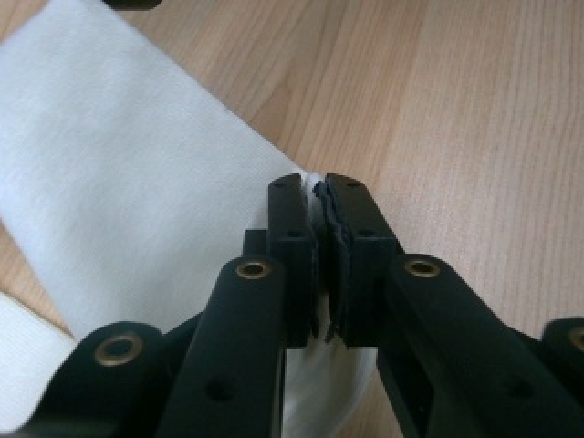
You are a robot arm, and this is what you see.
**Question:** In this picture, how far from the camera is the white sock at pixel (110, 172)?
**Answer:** about 8.4 cm

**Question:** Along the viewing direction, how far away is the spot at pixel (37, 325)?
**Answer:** about 10.6 cm

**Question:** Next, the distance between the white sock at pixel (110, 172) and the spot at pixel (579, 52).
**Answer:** about 15.0 cm

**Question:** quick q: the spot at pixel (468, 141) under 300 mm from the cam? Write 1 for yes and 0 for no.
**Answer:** 1

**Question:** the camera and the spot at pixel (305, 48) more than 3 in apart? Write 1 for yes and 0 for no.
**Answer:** 1

